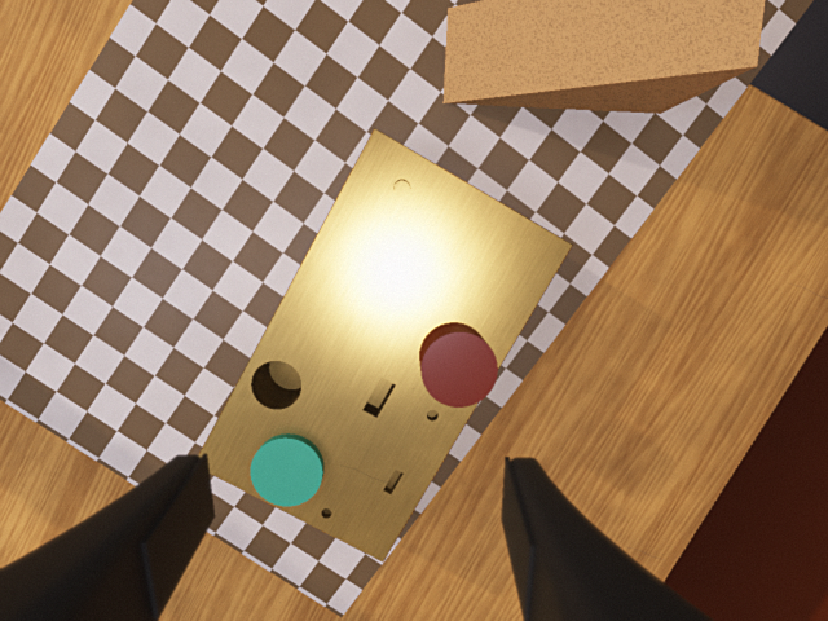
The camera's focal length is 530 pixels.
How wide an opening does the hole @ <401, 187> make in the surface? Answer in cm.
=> 0.9 centimeters
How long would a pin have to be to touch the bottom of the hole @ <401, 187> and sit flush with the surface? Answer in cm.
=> 0.6 centimeters
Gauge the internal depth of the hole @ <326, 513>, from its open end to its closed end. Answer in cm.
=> 0.5 centimeters
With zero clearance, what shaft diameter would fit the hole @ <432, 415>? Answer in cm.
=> 0.6 centimeters
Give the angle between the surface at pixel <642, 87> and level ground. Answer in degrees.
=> 90 deg
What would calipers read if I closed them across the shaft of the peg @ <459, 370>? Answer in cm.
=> 3.7 centimeters
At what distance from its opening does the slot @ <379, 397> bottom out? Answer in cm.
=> 1.7 centimeters
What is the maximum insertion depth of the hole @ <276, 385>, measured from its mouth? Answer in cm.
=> 3.9 centimeters
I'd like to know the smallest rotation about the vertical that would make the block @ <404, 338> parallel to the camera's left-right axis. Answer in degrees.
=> 60 deg
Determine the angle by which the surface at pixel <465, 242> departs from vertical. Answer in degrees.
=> 90 deg
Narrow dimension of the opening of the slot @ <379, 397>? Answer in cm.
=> 0.9 centimeters
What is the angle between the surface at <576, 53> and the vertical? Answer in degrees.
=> 56 deg
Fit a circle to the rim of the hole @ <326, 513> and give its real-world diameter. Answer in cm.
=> 0.6 centimeters
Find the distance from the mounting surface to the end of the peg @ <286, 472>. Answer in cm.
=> 0.7 centimeters
